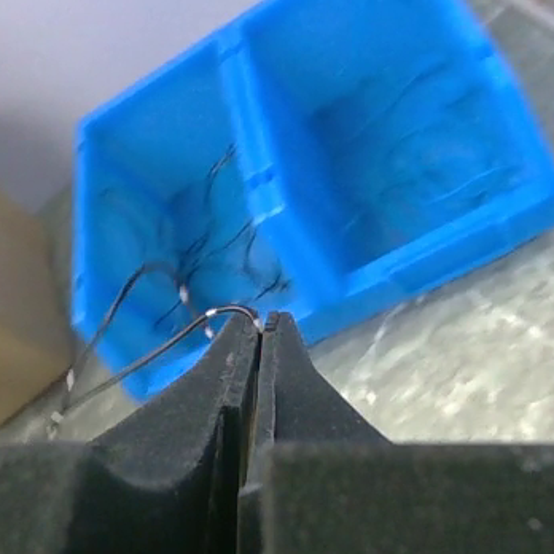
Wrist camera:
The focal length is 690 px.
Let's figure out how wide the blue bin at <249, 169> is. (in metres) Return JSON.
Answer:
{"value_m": 0.301}
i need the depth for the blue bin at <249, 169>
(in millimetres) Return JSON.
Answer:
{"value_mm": 429}
